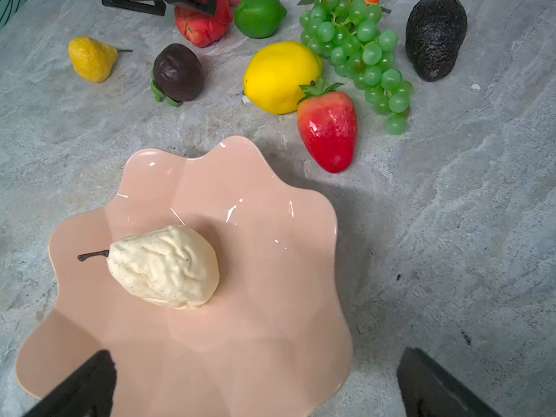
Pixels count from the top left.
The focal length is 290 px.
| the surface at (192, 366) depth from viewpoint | 24.1 centimeters. |
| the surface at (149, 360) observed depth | 24.3 centimeters. |
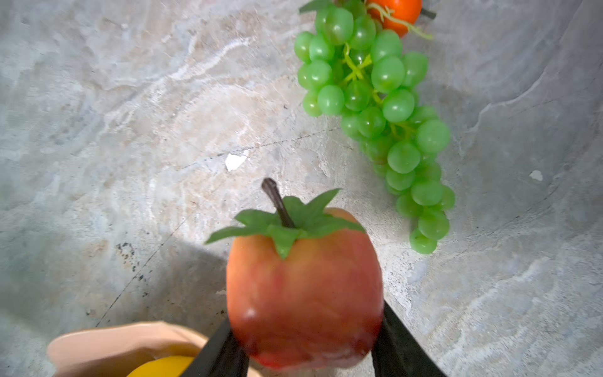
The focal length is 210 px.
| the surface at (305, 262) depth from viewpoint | 6.3 centimeters. |
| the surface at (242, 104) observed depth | 20.0 centimeters. |
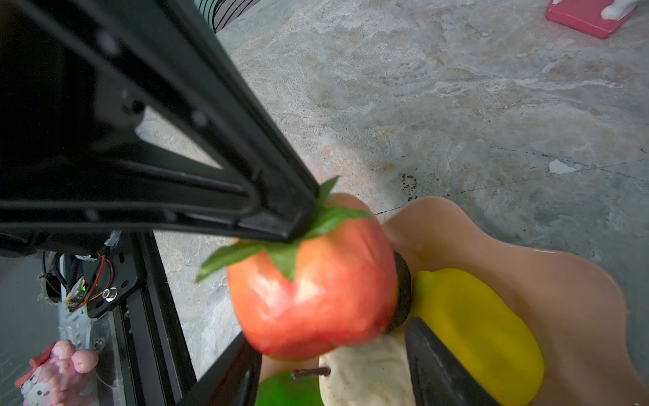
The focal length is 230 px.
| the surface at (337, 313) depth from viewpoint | 6.0 centimeters. |
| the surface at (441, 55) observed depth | 30.1 centimeters. |
